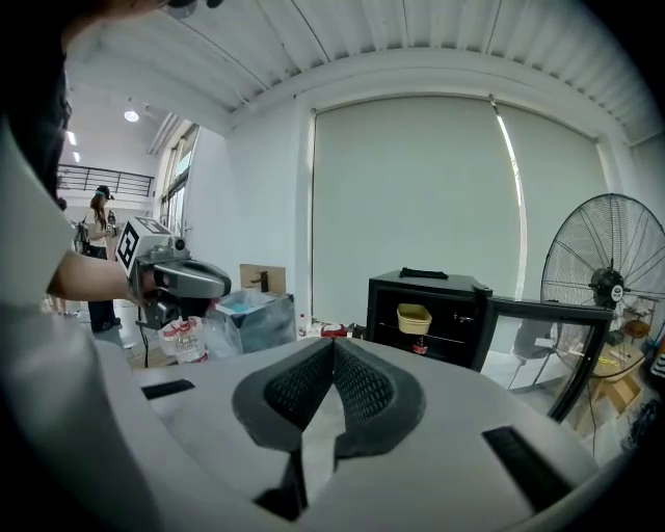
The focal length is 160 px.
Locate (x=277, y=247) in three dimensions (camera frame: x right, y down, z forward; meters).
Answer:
(-0.485, -0.130, 1.301)

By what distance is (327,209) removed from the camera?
4.501ft

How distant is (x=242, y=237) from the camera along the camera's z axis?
1470mm

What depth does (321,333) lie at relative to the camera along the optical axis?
128.5 centimetres

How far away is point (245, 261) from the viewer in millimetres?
1472

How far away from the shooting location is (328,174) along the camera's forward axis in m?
1.341

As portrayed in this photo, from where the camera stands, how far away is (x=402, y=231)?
116.6 cm

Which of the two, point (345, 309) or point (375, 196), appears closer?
point (375, 196)

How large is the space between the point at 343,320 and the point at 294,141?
168.5 centimetres

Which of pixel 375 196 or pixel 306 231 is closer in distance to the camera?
pixel 375 196

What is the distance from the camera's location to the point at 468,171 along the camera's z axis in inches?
36.16

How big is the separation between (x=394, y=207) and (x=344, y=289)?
807 mm

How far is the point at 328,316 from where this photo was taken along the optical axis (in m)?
1.447

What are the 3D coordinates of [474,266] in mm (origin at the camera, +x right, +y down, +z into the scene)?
(1071, 27, 976)

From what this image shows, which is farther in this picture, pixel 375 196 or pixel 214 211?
pixel 214 211

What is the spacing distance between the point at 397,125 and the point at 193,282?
67.40 inches

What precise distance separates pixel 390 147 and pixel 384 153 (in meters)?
0.077
